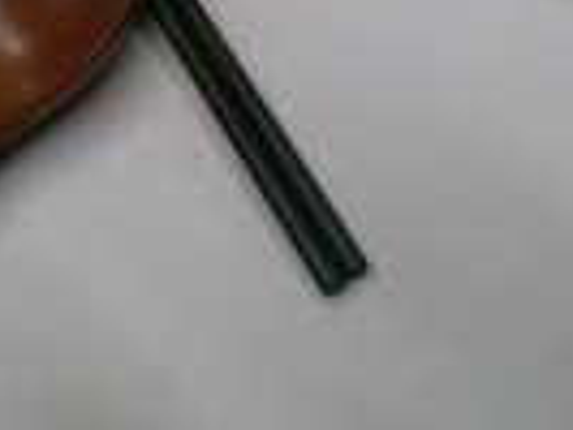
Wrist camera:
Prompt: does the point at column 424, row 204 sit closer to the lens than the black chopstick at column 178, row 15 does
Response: yes

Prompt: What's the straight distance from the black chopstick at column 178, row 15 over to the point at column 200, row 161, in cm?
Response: About 3.6 cm, straight-line.

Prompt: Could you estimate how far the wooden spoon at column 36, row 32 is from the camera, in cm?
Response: I'd say 18.5 cm.

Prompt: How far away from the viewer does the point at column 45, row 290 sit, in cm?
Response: Roughly 16.2 cm from the viewpoint.

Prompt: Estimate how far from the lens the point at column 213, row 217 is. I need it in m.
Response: 0.168 m or so.

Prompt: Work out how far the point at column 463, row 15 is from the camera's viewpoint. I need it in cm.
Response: About 19.2 cm from the camera.

